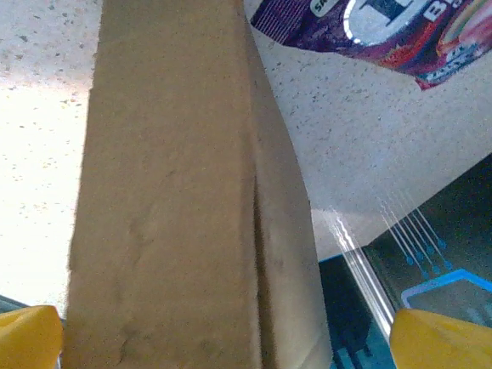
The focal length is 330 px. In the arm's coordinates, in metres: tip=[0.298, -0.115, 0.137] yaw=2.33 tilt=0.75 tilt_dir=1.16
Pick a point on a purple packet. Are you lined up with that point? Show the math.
Purple packet: at (426, 40)
Going straight down, the gripper lands at: (123, 27)
Error right in the picture ~ 0.148 m
Error up in the picture ~ -0.024 m
Picture right, in the arm's axes = (cos(yaw), sin(yaw)) = (cos(2.33), sin(2.33)) = (-0.688, 0.725)
Picture up, in the arm's axes = (-sin(yaw), cos(yaw)) = (-0.725, -0.688)
Move = error right * picture right + error up * picture up = 0.148 * (-0.688, 0.725) + (-0.024) * (-0.725, -0.688) = (-0.084, 0.124) m
Target = tip + move = (0.298, -0.115) + (-0.084, 0.124) = (0.214, 0.009) m
Length of the move = sqrt((-0.084)**2 + 0.124**2) = 0.150 m
Lined up (within 0.02 m)? 0.150 >= 0.02, so no
